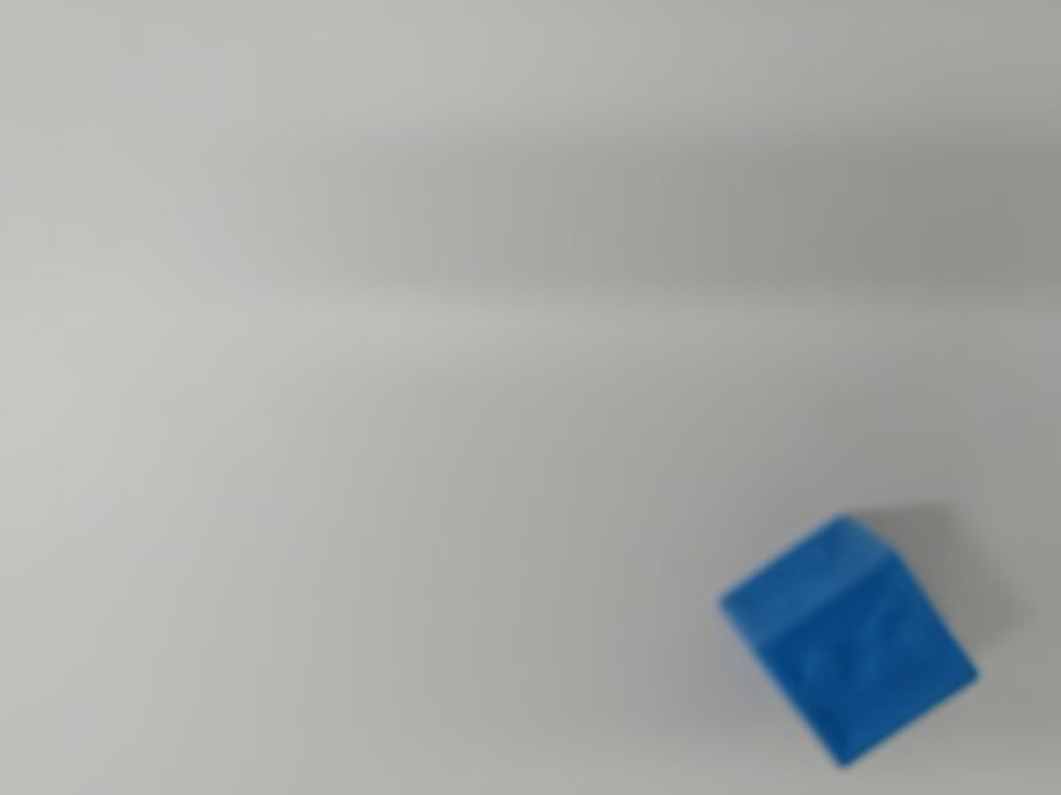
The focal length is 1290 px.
Query: Give me the range from the camera to the plain white table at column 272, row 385.
Result: 0.445 m
Query: More than 0.03 m wide: is that true of the blue cube? Reply YES or NO.
Result: YES
Query: What is the distance between the camera and the blue cube?
Result: 0.420 m
